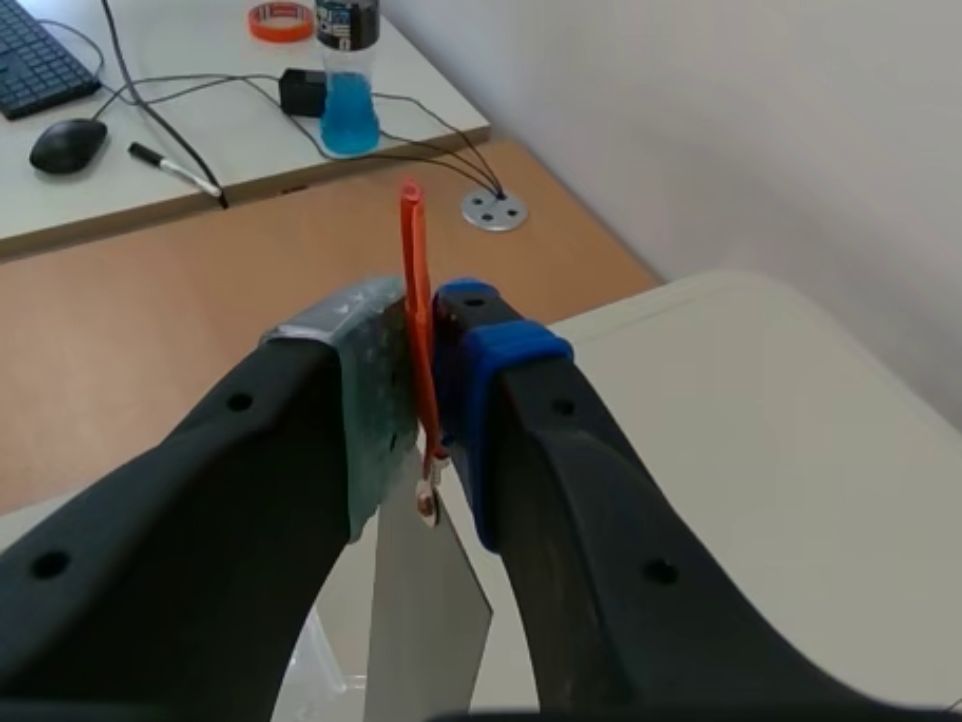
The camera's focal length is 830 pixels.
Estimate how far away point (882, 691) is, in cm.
35.5
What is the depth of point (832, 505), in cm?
42.5
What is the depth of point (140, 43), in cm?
110.3
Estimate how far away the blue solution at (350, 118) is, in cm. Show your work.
Actual size: about 8.9 cm
Edge pixels: (350, 74), (350, 153)
Size in pixels = 153 - 74 = 79 px
Distance from the camera = focal length * actual size / size in pixels = 830 * 8.9 / 79 = 93.5 cm
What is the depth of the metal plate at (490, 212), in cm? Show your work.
Actual size: about 7.4 cm
Edge pixels: (462, 206), (527, 216)
Size in pixels = sqrt((527 - 462)^2 + (216 - 206)^2) = 66 px
Distance from the camera = focal length * actual size / size in pixels = 830 * 7.4 / 66 = 93.1 cm
